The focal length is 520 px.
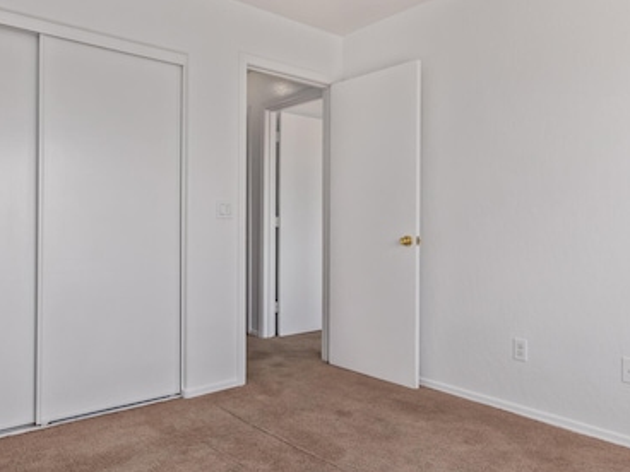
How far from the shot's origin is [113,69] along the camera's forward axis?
2841mm

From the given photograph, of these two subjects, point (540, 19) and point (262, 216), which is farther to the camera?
point (262, 216)

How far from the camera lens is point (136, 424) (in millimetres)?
2680

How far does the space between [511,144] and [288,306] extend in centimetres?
255

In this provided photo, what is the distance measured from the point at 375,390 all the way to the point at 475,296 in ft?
2.79

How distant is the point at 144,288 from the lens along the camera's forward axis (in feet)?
9.83

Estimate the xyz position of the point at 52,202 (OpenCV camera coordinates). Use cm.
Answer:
(-136, -17, 264)

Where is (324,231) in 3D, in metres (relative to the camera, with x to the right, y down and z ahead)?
(0.06, -0.03, 4.00)

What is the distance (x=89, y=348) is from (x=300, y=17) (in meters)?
2.52

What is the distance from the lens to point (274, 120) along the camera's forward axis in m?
4.65

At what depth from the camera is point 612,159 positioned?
2570 millimetres

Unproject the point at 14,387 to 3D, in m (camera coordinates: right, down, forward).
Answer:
(-1.50, 0.75, 2.57)

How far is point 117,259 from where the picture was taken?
2.89 metres

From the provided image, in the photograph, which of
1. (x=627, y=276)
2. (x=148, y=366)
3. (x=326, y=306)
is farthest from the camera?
(x=326, y=306)

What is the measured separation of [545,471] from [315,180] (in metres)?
3.22

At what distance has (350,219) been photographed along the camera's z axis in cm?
375

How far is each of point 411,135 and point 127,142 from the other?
173 centimetres

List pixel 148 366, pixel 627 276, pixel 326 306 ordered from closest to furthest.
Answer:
1. pixel 627 276
2. pixel 148 366
3. pixel 326 306

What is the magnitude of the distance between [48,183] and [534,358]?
273 cm

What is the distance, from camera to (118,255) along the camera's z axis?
289 cm

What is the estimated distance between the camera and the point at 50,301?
8.70ft

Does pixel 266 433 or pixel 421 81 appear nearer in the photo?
pixel 266 433

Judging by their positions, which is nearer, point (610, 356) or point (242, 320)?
point (610, 356)
